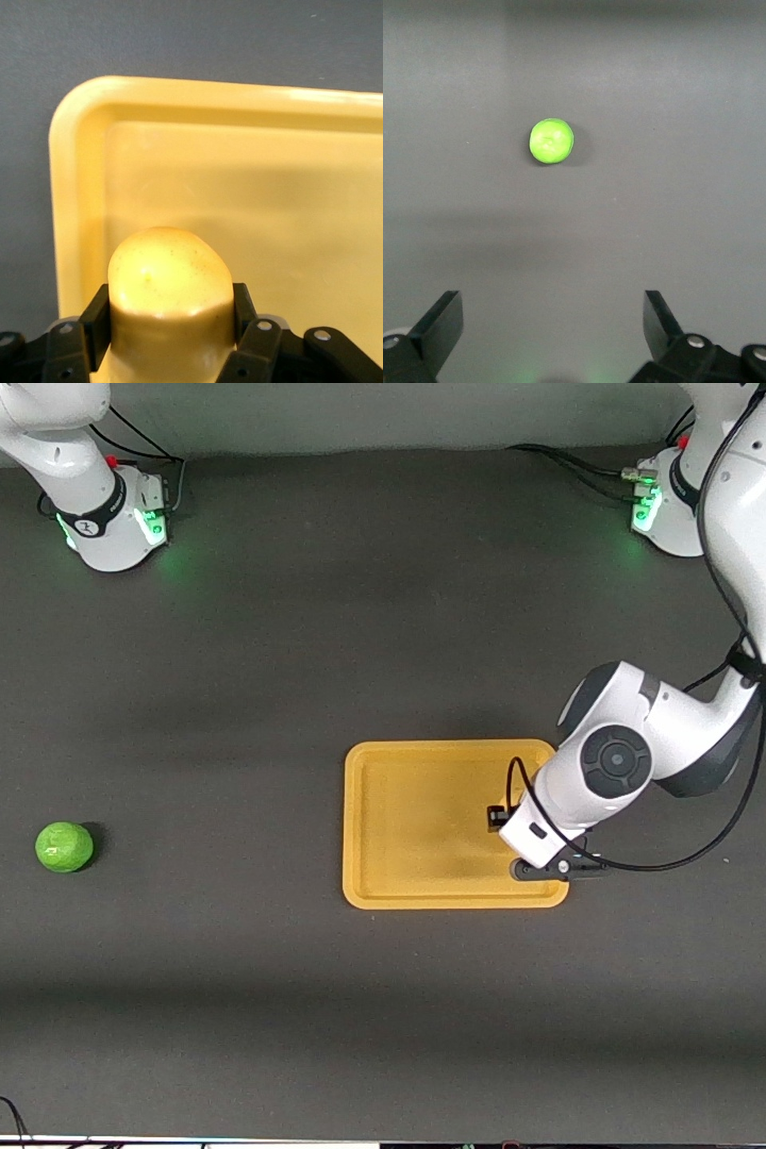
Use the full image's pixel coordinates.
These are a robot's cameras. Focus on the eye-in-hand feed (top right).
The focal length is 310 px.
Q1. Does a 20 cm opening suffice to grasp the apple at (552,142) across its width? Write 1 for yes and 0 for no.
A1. 1

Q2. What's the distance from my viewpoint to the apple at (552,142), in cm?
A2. 47.8

